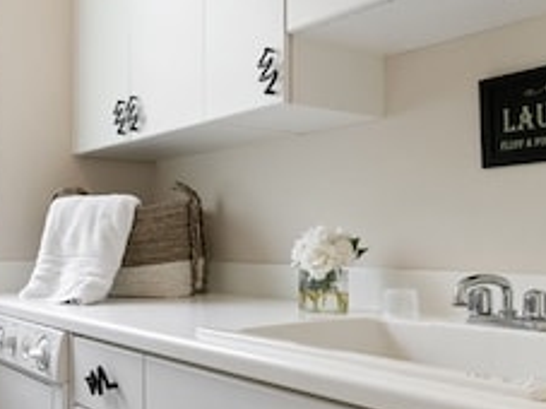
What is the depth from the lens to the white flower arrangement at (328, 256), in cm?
152.6
